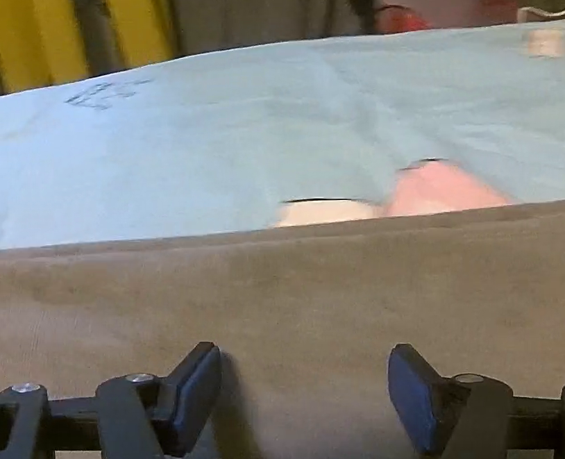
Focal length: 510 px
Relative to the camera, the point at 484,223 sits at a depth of 20.5 cm.
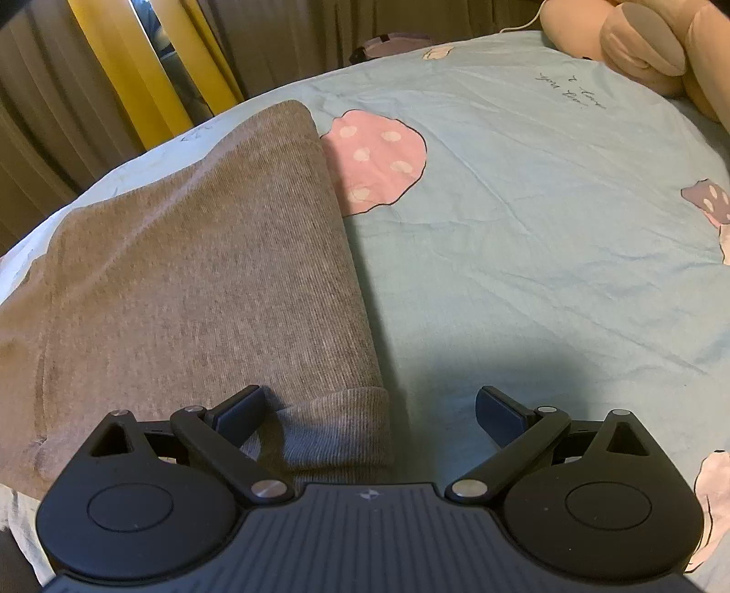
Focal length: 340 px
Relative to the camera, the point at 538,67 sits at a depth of 29.2 cm.
